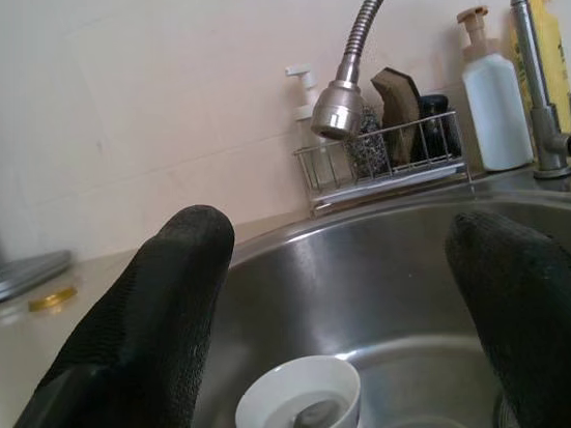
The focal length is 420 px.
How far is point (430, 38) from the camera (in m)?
0.531
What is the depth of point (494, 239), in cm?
8.2
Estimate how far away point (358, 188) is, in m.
0.508
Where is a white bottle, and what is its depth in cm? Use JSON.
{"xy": [494, 107], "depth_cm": 47.2}
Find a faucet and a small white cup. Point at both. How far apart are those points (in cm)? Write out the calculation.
Faucet: at (371, 5), depth ≈ 35.1 cm
Small white cup: at (297, 405), depth ≈ 42.1 cm
Difference in the image plane ≈ 37.6 cm
Depth difference = 42.1 - 35.1 = 7.0 cm
Distance = √(difference in the image plane² + depth difference²) = √(37.6² + 7.0²) = 38.2 cm
